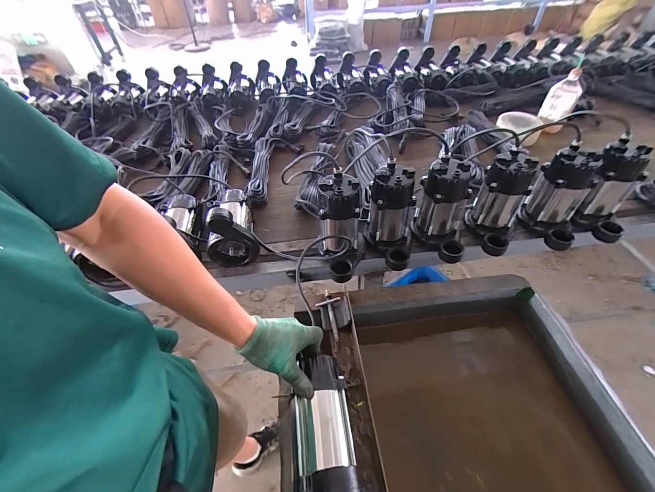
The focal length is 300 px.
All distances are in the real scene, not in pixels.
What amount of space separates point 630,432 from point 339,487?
20.29 inches

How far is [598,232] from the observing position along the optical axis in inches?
29.40

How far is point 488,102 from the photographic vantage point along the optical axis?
3.957 ft

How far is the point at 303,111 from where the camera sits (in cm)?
122.6

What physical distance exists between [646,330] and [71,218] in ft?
6.605

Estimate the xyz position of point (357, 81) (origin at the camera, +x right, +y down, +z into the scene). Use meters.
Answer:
(0.130, -0.704, 1.275)

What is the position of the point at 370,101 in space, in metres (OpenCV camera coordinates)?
(0.181, -0.601, 1.236)

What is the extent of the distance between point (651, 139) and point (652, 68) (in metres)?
0.438

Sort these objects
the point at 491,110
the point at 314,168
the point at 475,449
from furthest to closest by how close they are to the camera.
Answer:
the point at 491,110
the point at 314,168
the point at 475,449

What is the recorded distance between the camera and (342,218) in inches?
24.56

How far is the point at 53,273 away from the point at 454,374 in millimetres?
826

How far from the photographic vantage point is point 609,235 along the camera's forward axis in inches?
28.79

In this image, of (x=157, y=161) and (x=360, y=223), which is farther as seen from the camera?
(x=157, y=161)

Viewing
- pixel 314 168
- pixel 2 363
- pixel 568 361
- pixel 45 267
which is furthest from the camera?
pixel 314 168

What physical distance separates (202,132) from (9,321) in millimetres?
1064

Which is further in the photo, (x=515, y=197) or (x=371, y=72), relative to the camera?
(x=371, y=72)

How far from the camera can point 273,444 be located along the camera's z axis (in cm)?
108.6

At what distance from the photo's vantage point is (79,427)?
9.25 inches

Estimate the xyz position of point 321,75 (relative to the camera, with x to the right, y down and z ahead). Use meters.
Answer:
(-0.028, -0.780, 1.358)

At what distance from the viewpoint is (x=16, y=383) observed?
19.3 cm

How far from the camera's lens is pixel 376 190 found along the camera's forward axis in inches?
24.95

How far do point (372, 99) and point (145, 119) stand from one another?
92.1 centimetres

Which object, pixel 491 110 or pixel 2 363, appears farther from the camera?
pixel 491 110
